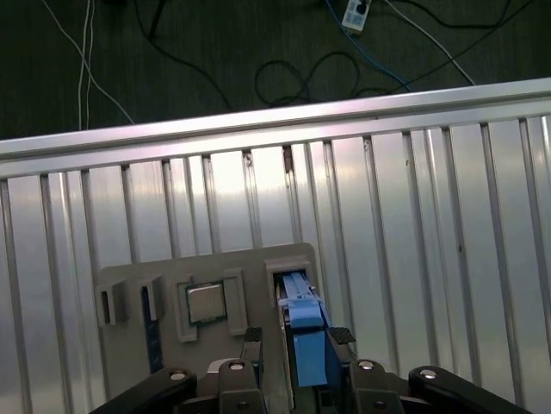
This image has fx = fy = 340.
Question: Need depth of the holder plate at <216, 263> from the camera. (in cm) Number only.
Answer: 32.4

Question: Give me the range from the camera to the ribbed metal table at <405, 216>. (in cm) Number only.
Answer: 33.8

Question: Estimate the camera's range to the small square silver chip at <206, 303>. (in cm) Number only.
Answer: 31.4

Question: How much more distant from the viewpoint is the point at <61, 74> than the point at <182, 189> in cm? Number only.
Answer: 84.4

Question: Let me check the distance from the small square silver chip at <206, 303> to the holder plate at <216, 263>. (in cm) Number only.
Answer: 3.7

Question: Say the depth of the point at <94, 354>. (in cm) Number only.
Answer: 32.8

